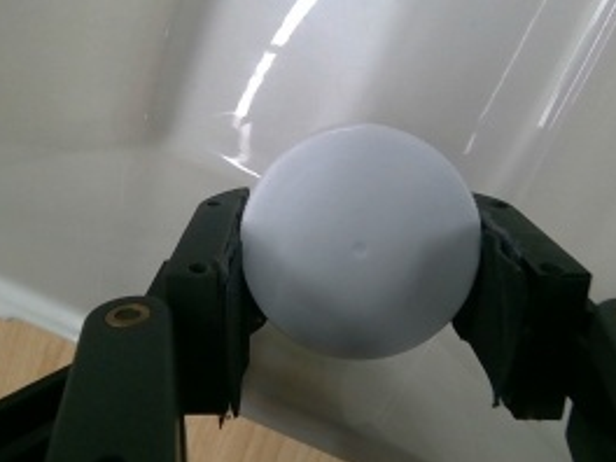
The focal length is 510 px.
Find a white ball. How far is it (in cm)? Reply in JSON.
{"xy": [360, 218], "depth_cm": 8.9}
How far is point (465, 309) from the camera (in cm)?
9.8
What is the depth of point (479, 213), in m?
0.10
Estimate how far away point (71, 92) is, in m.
0.16
